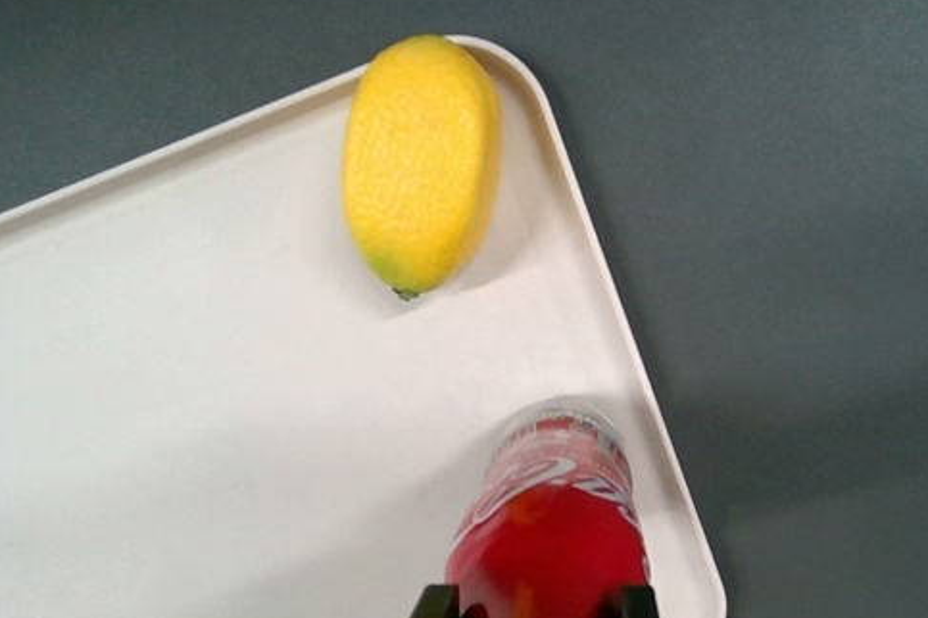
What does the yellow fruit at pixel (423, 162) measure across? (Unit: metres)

0.048 m

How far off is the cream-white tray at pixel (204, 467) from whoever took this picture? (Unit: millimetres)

288 mm

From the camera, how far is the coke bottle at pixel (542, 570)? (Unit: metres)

0.144 m

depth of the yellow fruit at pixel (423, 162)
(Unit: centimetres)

22.3 cm

